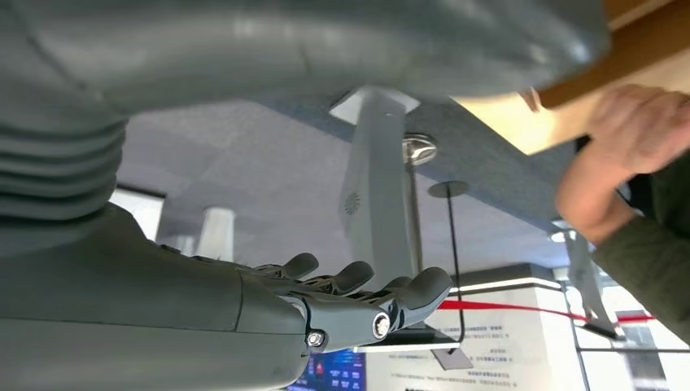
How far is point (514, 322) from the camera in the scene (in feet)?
15.882

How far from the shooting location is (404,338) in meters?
1.124

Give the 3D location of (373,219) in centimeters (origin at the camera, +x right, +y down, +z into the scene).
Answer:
(10.5, 7.2, 128.2)

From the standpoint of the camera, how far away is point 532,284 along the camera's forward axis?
4.912m

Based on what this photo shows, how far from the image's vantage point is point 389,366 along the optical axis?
6000 millimetres

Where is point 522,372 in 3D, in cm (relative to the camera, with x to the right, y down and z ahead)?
(235.6, 228.3, 458.3)

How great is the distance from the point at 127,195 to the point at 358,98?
183.7cm

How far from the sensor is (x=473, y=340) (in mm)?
5138

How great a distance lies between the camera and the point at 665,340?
176.00 inches

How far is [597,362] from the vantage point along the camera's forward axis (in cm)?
482.6

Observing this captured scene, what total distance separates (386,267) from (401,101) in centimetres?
76.3

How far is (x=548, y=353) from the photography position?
14.607 feet

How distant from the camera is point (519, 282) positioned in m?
5.027

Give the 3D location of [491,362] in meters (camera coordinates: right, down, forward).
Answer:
(2.069, 2.288, 4.877)
